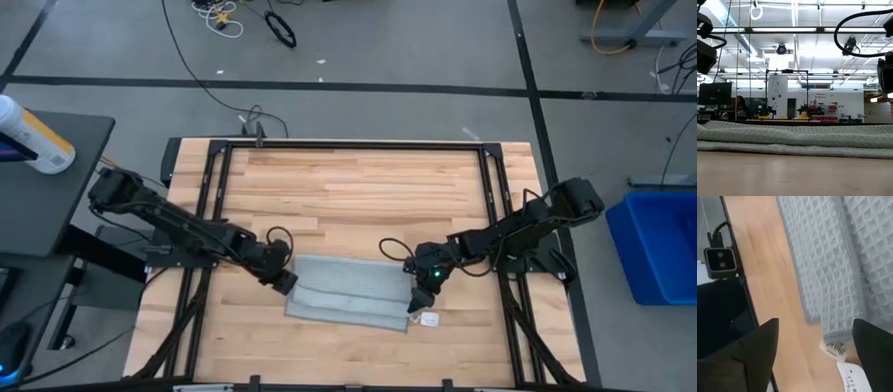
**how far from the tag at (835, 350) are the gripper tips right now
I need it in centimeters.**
roughly 5.8 cm

